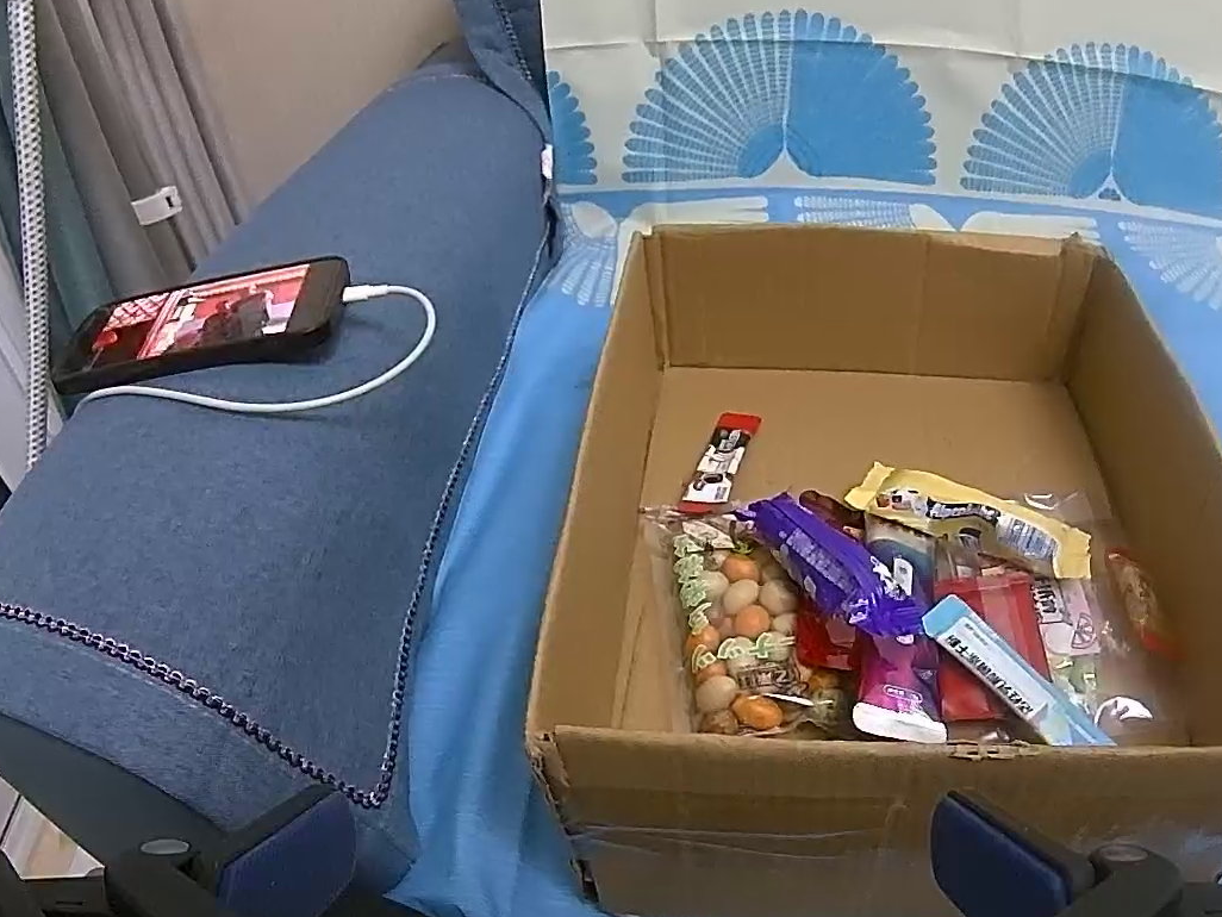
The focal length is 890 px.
[request] Turning the picture 90 degrees clockwise into portrait, which half would hold the phone, the top or bottom?
[reply] top
[request] Which way should the wrist shift in the image, left or right, to go from hovering above the phone to hovering above the red-and-black stick packet at (721,462)?
[reply] right
[request] If this photo were mirrored left to right, would the snacks end up on the left half?
[reply] yes
